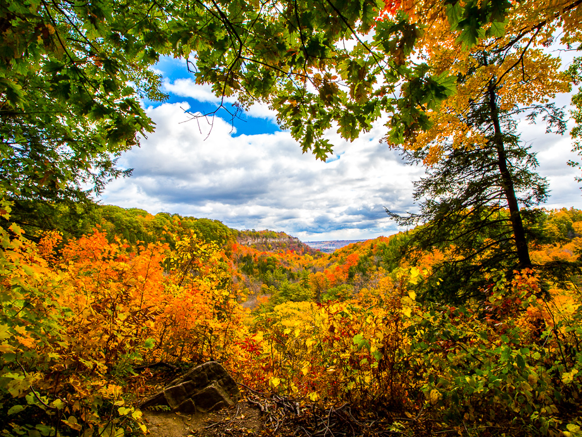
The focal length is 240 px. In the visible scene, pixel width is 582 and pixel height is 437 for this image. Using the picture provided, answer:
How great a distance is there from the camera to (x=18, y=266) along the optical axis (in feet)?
6.37

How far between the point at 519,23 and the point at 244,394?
6.13 meters

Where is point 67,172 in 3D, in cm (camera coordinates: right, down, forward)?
(-337, -69, 373)

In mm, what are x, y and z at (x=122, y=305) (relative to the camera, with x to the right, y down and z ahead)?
(-1969, 1027, 2881)

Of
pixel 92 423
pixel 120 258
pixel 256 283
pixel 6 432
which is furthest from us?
pixel 256 283

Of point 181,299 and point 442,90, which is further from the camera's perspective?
point 181,299

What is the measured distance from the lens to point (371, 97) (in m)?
2.02

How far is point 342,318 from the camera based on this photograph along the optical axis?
130 inches

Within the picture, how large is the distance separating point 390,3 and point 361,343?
355 centimetres

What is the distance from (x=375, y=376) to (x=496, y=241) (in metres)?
6.31

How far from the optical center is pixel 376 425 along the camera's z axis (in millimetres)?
2365

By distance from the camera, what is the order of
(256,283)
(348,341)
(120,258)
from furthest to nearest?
(256,283) → (120,258) → (348,341)

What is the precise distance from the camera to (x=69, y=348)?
214 centimetres

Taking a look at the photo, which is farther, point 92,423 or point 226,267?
point 226,267

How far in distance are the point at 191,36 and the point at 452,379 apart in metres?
3.67

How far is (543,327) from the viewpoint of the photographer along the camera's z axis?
10.1 feet

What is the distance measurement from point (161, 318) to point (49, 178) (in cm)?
278

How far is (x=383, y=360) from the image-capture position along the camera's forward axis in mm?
2647

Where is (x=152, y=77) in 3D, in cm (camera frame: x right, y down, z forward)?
(-351, -357, 623)

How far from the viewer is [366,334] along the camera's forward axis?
2490mm

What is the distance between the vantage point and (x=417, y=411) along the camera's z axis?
254 centimetres

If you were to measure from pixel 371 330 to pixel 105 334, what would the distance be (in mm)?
2769

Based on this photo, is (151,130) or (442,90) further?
(151,130)
